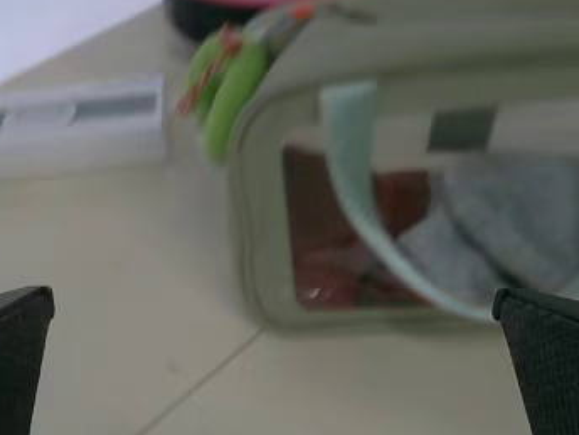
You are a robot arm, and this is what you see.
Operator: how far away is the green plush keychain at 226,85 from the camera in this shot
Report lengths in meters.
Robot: 0.30 meters
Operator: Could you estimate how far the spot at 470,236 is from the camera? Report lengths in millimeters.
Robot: 349 millimeters
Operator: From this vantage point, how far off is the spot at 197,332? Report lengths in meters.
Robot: 0.38 meters
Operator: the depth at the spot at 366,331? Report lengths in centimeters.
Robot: 37 centimeters
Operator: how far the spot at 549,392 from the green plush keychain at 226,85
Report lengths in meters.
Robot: 0.23 meters
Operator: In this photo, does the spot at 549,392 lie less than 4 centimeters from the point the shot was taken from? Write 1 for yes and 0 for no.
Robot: 0
